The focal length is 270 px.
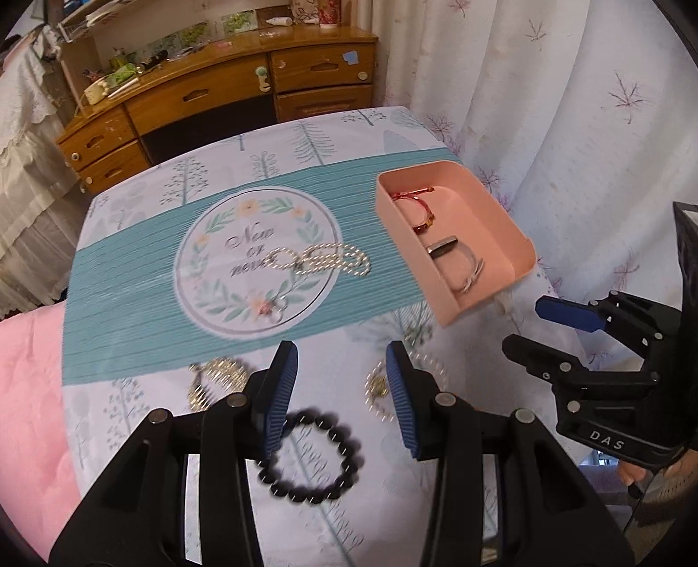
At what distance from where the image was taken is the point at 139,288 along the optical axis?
0.269 metres

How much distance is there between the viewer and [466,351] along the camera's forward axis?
0.815 feet

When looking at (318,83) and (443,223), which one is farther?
(318,83)

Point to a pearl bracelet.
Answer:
(371, 388)

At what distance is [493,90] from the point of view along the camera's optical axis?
0.362m

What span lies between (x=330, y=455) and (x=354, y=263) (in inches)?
7.61

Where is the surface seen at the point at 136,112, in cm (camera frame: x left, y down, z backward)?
(69.1, -55.0, -55.0)

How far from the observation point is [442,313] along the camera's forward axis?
0.246 m

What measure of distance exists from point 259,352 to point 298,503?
150 mm

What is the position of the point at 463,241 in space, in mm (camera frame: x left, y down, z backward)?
(-138, -50, -306)

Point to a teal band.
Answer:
(126,286)

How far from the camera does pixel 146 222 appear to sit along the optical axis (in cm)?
31.6

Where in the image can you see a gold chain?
(215, 380)

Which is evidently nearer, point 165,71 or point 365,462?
point 365,462

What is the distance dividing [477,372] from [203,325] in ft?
0.923

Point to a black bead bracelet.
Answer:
(309, 460)

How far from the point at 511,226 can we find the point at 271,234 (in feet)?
0.918

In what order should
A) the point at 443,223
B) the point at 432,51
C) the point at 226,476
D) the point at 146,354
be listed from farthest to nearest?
1. the point at 432,51
2. the point at 443,223
3. the point at 146,354
4. the point at 226,476

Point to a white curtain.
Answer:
(550, 104)

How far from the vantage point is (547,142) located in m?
0.302

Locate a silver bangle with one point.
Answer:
[457, 265]

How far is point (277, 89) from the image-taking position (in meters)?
0.697

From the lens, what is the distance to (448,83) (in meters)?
0.491
